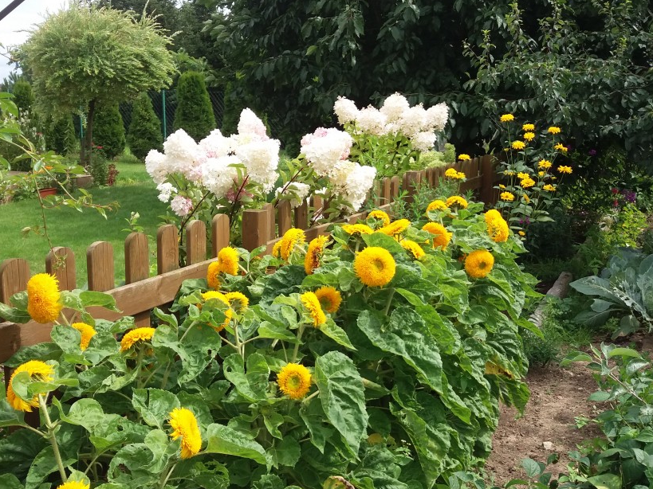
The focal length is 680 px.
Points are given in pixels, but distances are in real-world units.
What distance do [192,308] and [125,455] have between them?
0.41m

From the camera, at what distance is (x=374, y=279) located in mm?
1860

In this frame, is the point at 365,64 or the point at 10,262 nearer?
the point at 10,262

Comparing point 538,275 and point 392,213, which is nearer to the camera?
point 392,213

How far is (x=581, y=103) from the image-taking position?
213 inches

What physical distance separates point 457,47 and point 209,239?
456 centimetres

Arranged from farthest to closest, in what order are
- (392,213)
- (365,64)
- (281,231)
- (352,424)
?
(365,64), (392,213), (281,231), (352,424)

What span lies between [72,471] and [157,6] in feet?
114

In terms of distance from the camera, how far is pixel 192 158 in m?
2.78

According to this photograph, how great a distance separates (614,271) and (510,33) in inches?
103

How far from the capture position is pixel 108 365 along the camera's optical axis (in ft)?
5.38

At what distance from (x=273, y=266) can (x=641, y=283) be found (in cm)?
285

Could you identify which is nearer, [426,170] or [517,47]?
[426,170]

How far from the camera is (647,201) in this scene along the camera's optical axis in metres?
8.57

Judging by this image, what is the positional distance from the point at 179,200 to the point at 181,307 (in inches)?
27.6

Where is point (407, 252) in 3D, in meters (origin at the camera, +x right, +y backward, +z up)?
(0.26, -2.23, -0.02)

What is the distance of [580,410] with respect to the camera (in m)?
3.33

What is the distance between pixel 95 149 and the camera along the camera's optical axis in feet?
40.6

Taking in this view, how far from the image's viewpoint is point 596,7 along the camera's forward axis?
5.88 meters

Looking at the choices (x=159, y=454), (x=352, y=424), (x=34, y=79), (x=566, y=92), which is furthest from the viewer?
(x=34, y=79)

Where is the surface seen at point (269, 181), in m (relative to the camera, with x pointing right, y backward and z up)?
(-0.23, -2.77, 0.25)

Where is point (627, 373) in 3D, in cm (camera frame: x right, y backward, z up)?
(116, -269, -50)

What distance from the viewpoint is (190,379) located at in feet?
5.20
